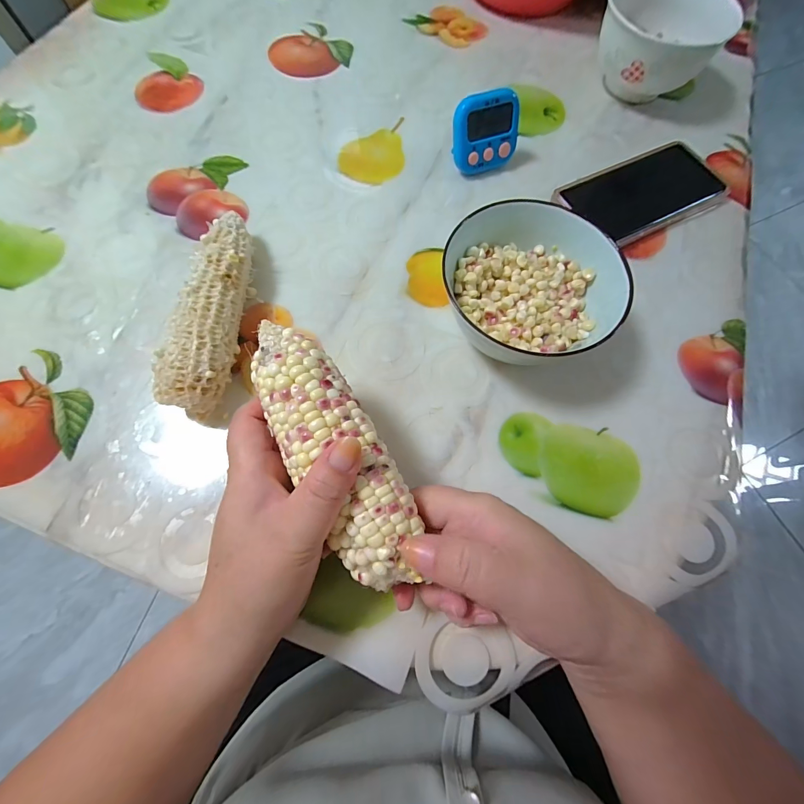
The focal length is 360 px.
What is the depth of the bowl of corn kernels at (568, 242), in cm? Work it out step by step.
Edge pixels: (444, 282), (633, 282)
Real size ≈ 14.3 cm
Apparent size = 633 - 444 = 189 px
Distance from the camera = focal length · real size / apparent size = 360 · 14.3 / 189 = 27.2 cm
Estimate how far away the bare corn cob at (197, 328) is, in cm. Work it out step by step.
Edge pixels: (240, 216), (166, 406)
Real size ≈ 15.3 cm
Apparent size = √((240 - 166)² + (406 - 216)²) = 204 px
Distance from the camera = focal length · real size / apparent size = 360 · 15.3 / 204 = 27.0 cm
